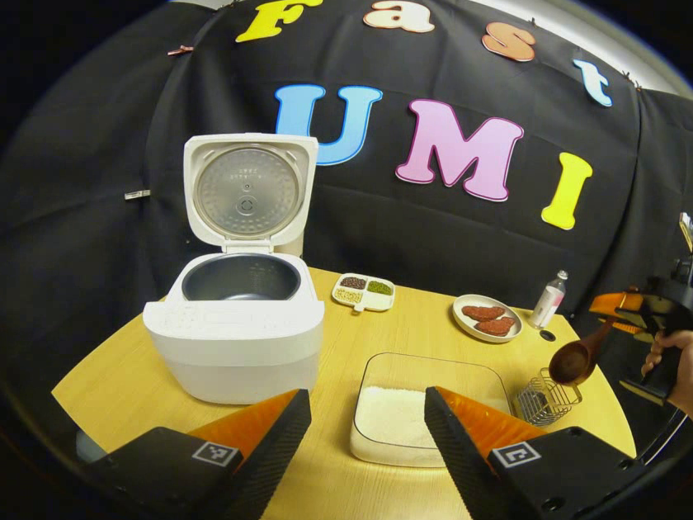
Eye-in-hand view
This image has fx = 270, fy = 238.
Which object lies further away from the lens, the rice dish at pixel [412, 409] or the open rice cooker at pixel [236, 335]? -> rice dish
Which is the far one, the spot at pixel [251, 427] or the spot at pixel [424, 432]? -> spot at pixel [424, 432]
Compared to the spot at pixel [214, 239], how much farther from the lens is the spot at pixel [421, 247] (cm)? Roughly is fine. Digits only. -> 30
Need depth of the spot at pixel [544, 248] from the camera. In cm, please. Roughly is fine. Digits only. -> 69
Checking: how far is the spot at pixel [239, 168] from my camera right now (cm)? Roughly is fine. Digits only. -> 41
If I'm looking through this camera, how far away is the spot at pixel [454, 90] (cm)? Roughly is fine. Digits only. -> 57
